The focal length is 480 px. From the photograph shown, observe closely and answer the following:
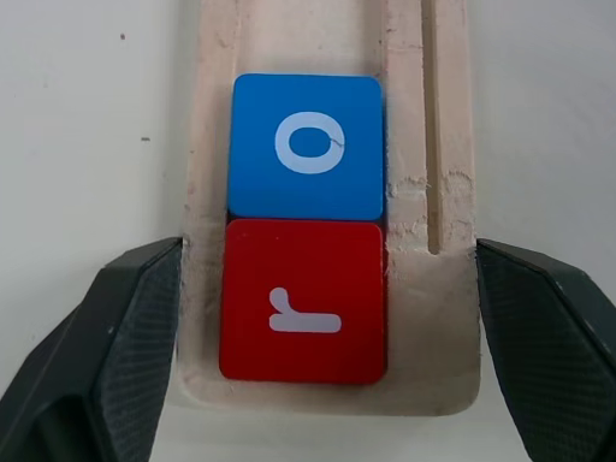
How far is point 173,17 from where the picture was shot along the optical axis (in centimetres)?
12.3

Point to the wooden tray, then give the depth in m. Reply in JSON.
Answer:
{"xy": [427, 90], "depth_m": 0.108}

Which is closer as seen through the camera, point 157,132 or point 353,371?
point 353,371

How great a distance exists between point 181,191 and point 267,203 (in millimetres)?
31

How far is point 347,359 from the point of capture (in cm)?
9.4

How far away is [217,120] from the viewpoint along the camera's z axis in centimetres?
10.6

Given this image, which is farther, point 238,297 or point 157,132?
point 157,132

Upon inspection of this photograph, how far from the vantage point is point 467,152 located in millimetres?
106

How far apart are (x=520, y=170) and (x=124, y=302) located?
0.324ft

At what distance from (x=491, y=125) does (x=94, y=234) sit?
0.335 feet

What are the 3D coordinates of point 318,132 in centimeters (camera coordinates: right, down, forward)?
(0.2, -2.1, 10.0)

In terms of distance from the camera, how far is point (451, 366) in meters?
0.095

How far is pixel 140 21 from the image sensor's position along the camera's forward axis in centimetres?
12.2

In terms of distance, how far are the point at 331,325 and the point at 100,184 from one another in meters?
0.067

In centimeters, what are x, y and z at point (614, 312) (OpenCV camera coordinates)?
(4.4, 1.2, 6.9)

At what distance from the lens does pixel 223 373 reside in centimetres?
9.3

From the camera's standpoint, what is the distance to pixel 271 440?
0.107m
